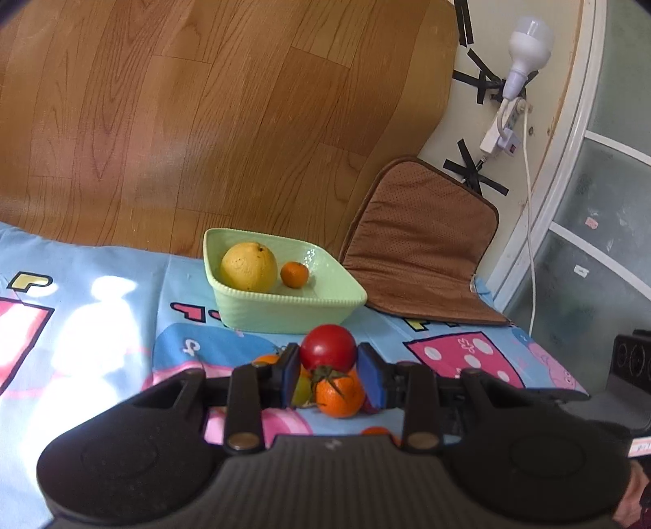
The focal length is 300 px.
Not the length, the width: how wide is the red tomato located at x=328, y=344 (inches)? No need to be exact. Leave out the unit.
1
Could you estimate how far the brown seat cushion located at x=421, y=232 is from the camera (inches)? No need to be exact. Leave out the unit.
22
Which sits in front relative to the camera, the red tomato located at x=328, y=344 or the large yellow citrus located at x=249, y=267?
red tomato
